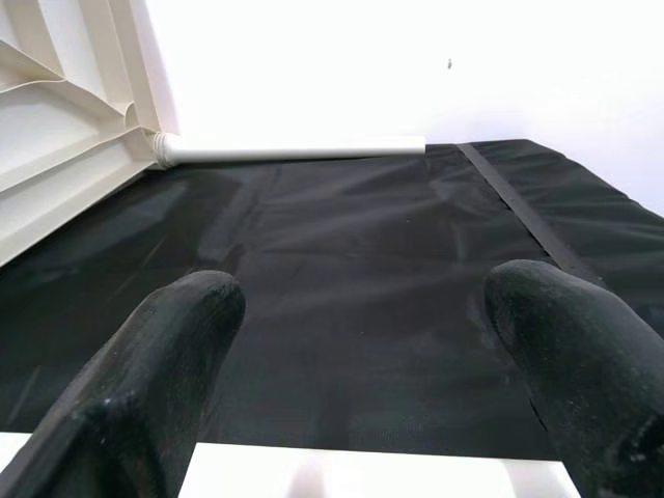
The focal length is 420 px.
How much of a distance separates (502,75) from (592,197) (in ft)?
0.727

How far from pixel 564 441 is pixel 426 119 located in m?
0.545

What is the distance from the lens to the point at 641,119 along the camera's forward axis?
545 millimetres

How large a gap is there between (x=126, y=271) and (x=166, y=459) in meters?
0.293

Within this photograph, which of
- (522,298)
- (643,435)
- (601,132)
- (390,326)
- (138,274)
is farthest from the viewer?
(601,132)

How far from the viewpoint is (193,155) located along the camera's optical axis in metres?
0.583

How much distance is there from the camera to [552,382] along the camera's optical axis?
0.075m

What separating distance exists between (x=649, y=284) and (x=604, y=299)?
249 mm

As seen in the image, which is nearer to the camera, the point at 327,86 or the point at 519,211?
the point at 519,211

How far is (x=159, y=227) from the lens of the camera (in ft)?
1.315

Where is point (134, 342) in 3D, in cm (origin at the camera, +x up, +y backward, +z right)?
(-1.6, -6.5, -3.1)

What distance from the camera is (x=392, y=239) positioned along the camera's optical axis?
1.168 ft

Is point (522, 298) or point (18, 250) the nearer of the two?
point (522, 298)

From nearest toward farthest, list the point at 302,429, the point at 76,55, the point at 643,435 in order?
the point at 643,435 < the point at 302,429 < the point at 76,55

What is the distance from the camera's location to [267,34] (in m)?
0.545

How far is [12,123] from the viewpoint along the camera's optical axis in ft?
1.172

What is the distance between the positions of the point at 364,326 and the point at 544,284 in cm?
17.5

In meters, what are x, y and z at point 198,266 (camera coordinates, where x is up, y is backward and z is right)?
(-0.018, -0.328, -0.105)

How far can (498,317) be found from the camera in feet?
0.312

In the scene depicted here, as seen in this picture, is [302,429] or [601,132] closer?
[302,429]

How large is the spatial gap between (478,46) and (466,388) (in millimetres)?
472

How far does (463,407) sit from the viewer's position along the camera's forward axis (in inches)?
7.50

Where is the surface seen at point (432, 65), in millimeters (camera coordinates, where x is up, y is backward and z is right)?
(229, -544, 128)
